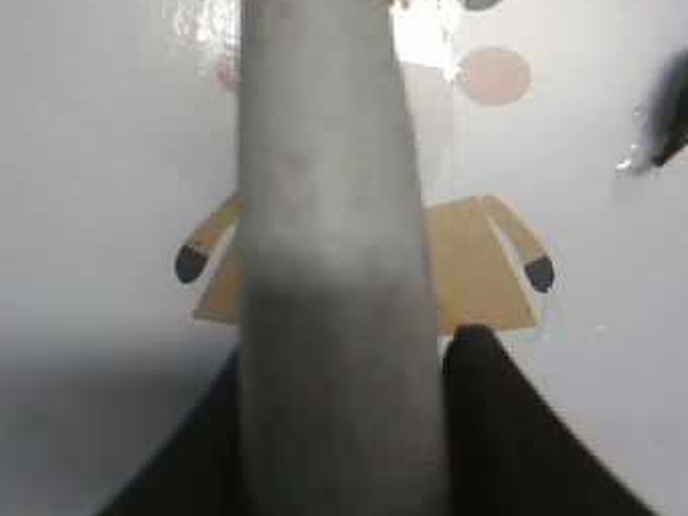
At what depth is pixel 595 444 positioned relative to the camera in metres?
0.186

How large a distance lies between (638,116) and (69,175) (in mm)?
105

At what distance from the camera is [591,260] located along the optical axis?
18.3 cm

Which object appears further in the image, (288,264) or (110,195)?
(110,195)

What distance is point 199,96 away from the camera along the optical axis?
0.590 feet

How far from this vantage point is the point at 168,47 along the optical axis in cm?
17.9

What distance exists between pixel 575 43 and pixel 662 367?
6.2 cm

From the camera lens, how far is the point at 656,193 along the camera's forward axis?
18.2 centimetres

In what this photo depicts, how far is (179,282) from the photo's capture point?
182 millimetres

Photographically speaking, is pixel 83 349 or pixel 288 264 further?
pixel 83 349

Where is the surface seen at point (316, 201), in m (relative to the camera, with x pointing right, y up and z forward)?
(-0.003, 0.005, 0.092)

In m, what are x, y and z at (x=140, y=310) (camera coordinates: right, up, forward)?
(-0.037, -0.009, 0.183)

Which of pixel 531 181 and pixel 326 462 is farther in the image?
pixel 531 181

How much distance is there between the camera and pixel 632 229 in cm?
18.3

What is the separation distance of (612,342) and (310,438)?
10.9 cm

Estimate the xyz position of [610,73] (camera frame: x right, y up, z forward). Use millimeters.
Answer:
(49, 34, 181)

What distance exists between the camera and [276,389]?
91 mm

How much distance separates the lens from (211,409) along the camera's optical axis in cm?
10.0

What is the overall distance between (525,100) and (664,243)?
3.7 centimetres

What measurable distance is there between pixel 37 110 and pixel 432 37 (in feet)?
0.238

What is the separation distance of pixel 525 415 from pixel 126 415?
106mm
